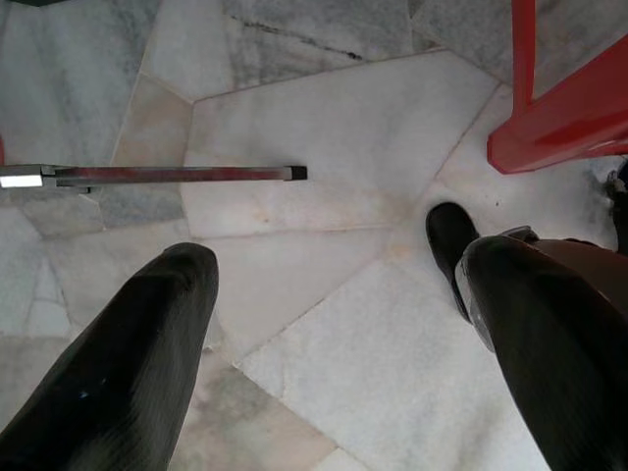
Can you measure the marble floor near (325, 128) to the surface at (601, 302)? About 23.0 inches.
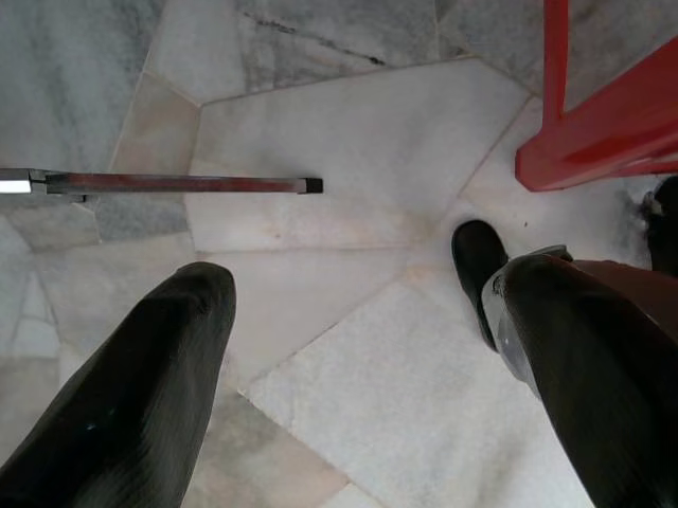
Can you measure the surface at (175, 479) to the surface at (512, 400)? About 25.1 inches.
